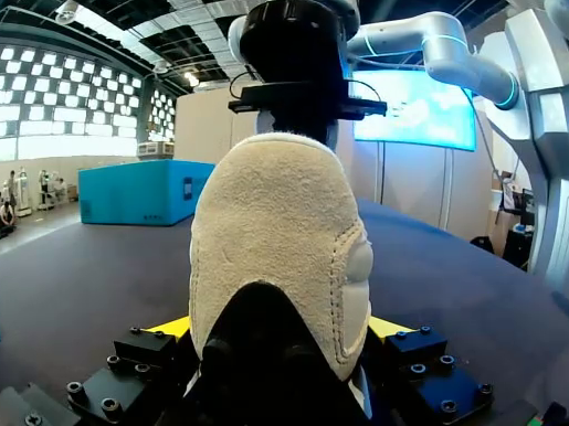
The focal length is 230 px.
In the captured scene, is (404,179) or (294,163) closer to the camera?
(294,163)

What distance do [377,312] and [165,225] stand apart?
0.439m

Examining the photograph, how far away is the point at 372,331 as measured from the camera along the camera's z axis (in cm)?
8.6

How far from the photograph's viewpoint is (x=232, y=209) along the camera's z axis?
0.246 ft

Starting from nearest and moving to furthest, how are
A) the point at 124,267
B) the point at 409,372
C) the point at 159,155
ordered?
the point at 409,372 → the point at 124,267 → the point at 159,155

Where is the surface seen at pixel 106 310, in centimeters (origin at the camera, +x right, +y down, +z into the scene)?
(-15.7, 8.3, 14.8)

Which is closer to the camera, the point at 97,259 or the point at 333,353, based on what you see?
the point at 333,353

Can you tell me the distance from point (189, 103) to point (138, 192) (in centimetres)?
254.3

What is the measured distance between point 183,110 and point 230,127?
714mm

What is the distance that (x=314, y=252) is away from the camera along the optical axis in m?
0.071

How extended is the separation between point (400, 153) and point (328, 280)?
2.442 meters

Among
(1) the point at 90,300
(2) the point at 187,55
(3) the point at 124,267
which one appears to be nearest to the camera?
(1) the point at 90,300

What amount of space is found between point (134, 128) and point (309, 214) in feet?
25.568

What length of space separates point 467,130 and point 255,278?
1983 mm

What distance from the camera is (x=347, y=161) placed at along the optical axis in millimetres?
2223

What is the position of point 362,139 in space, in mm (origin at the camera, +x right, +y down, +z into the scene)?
(655, -622, 1818)

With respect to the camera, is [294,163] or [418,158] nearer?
[294,163]

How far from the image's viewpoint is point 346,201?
0.077m

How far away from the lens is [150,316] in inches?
6.09

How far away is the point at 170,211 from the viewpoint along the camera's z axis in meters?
0.451

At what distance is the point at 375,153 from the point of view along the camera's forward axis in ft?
7.018

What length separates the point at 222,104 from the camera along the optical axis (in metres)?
2.373

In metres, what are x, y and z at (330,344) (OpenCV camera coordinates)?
(0.015, 0.042, 0.065)
